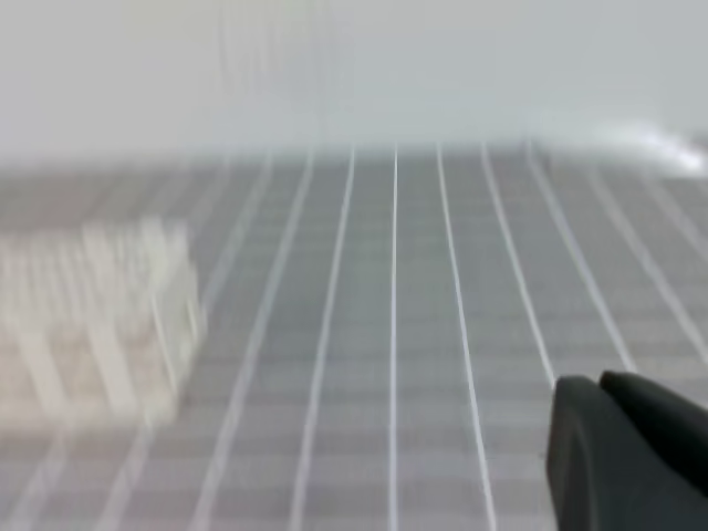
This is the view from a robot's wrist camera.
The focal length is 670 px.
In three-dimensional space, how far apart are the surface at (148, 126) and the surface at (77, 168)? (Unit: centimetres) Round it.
~11 cm.
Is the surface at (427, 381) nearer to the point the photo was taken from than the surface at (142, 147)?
Yes.
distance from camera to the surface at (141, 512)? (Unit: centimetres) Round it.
~34 cm.
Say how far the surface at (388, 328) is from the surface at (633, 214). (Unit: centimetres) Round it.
~24 cm.
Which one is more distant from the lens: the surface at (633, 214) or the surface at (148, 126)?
The surface at (148, 126).
